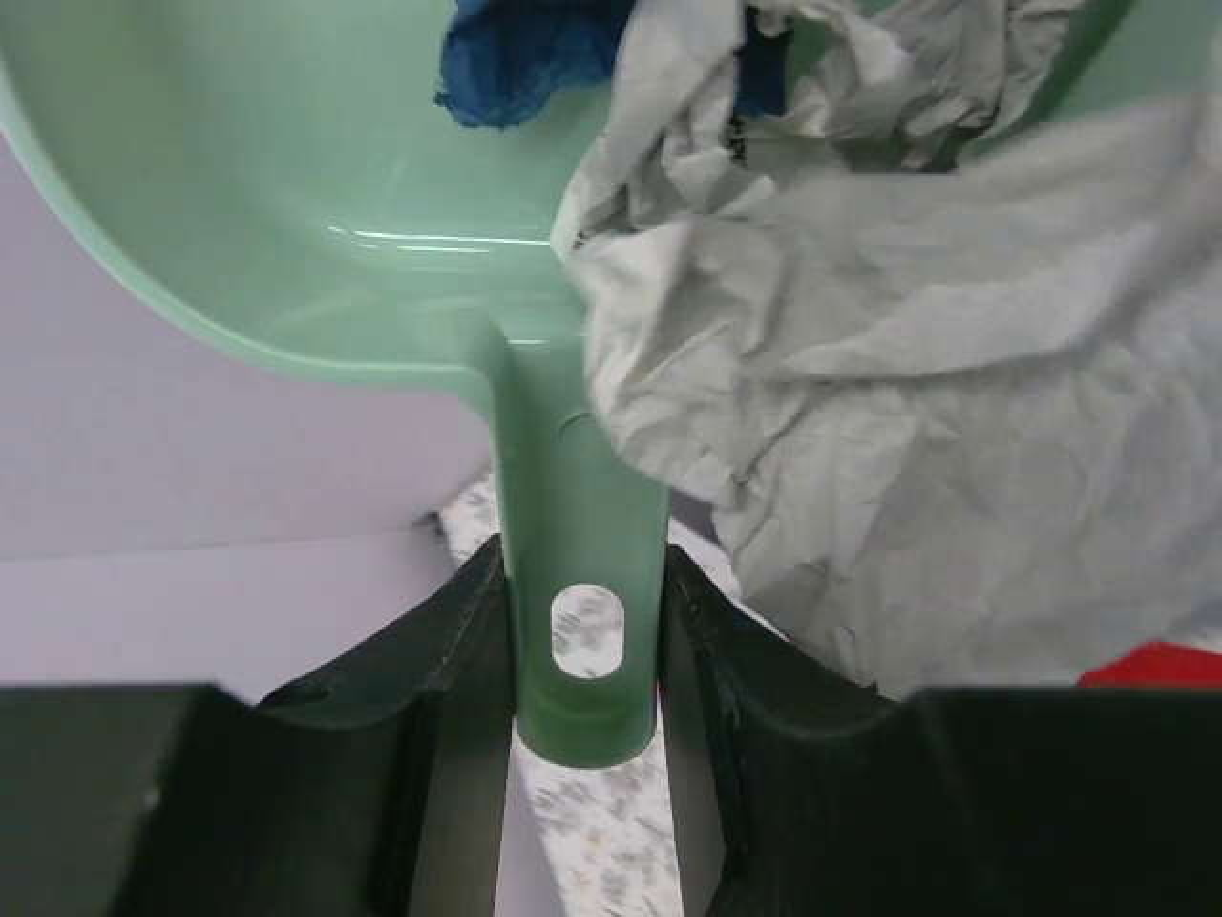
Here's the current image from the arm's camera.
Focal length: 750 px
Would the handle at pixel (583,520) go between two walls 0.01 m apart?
No.

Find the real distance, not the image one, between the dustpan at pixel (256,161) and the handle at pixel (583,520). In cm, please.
7.5 cm.

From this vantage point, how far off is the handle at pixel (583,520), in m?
0.116 m.

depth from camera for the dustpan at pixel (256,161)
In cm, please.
11.4 cm.

